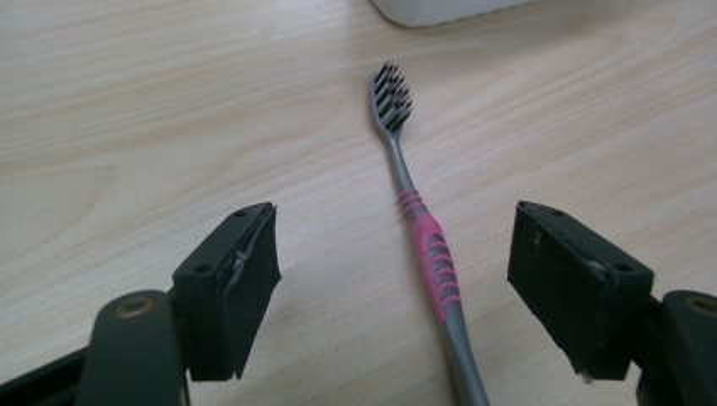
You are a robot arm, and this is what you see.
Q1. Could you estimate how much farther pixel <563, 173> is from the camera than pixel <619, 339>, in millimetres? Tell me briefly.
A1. Close to 97 mm.

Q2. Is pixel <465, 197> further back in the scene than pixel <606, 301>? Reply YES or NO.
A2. YES

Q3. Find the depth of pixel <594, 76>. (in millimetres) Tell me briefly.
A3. Around 188 mm.

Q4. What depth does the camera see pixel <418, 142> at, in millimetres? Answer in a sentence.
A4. It's about 162 mm away.

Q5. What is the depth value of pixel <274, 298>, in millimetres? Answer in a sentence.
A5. It's roughly 132 mm from the lens.

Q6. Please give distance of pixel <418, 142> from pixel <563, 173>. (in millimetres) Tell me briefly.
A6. Around 68 mm.

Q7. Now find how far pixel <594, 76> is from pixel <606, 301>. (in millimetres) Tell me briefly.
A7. roughly 166 mm

